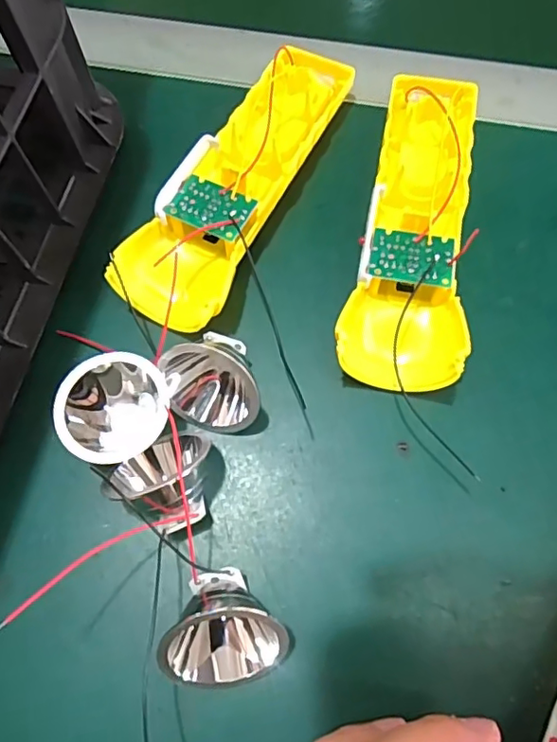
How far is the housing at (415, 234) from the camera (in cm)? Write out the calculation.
Edges: (405, 74), (397, 392)
True span ≈ 14.8 cm
Apparent span = sqrt((405 - 397)^2 + (392 - 74)^2) = 318 px
Focal length ≈ 560 px
Depth = focal length * true span / apparent span = 560 * 14.8 / 318 = 26.1 cm
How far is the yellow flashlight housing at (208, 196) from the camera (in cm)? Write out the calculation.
Edges: (303, 49), (145, 318)
True span ≈ 15.0 cm
Apparent span = sqrt((303 - 145)^2 + (318 - 49)^2) = 312 px
Depth = focal length * true span / apparent span = 560 * 15.0 / 312 = 26.9 cm
